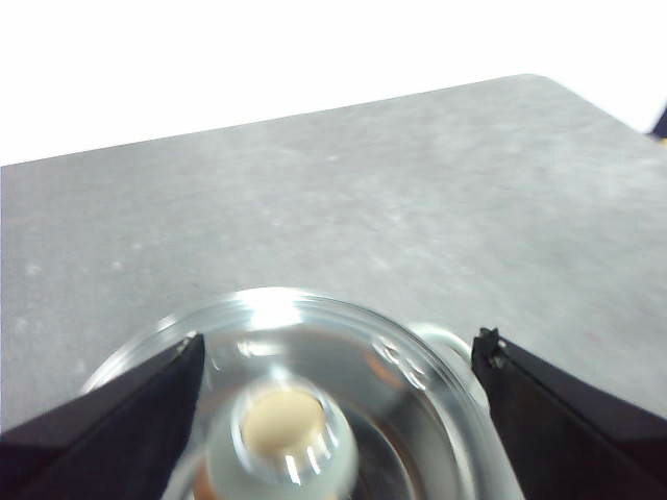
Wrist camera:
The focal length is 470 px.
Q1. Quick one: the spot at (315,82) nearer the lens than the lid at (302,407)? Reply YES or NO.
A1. NO

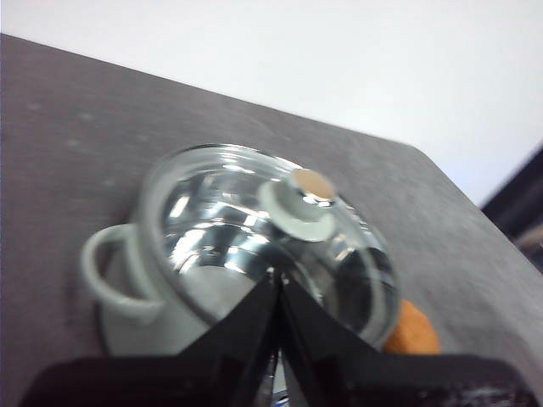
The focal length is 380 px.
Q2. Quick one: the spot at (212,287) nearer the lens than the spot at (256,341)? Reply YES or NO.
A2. NO

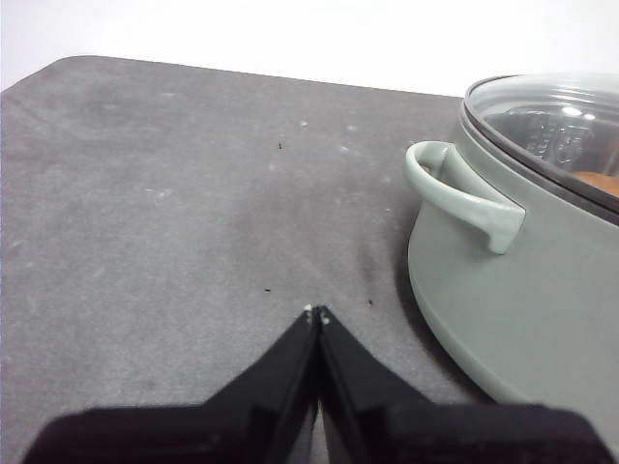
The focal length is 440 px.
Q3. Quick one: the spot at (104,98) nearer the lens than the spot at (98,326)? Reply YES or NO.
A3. NO

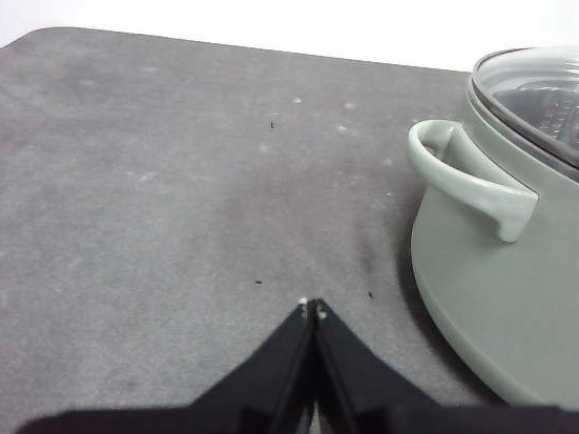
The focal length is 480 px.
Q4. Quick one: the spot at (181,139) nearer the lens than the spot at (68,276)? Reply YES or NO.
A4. NO

